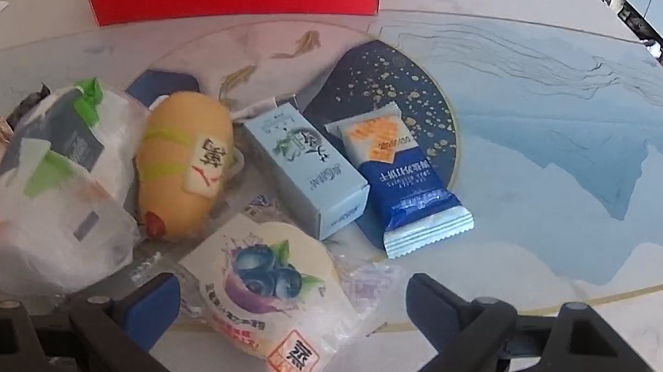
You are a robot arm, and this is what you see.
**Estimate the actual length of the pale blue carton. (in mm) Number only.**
74

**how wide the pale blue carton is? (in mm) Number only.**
34

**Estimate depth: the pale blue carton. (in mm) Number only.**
189

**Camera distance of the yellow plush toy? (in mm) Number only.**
181

